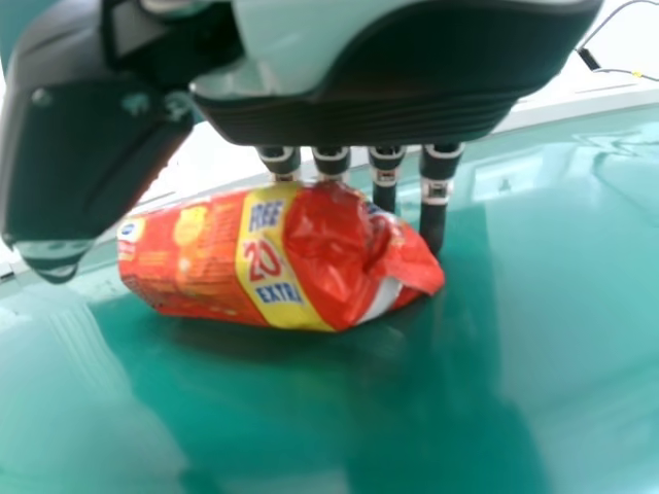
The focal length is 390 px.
Quick one: the spot at x=423, y=297 or the packet at pixel x=221, y=263, which is farther out from the camera?
(1) the packet at pixel x=221, y=263 (2) the spot at x=423, y=297
Answer:
2
Verify: the spot at x=320, y=312 has smaller depth from the camera than the spot at x=181, y=298.
(1) No (2) Yes
Answer:
2
Range to the spot at x=273, y=308?
(1) 6.7 cm (2) 12.1 cm
Answer:
2
Could you estimate how far the spot at x=181, y=290 is from the camera?
(1) 13.2 cm (2) 4.6 cm (3) 9.2 cm (4) 6.5 cm
Answer:
1
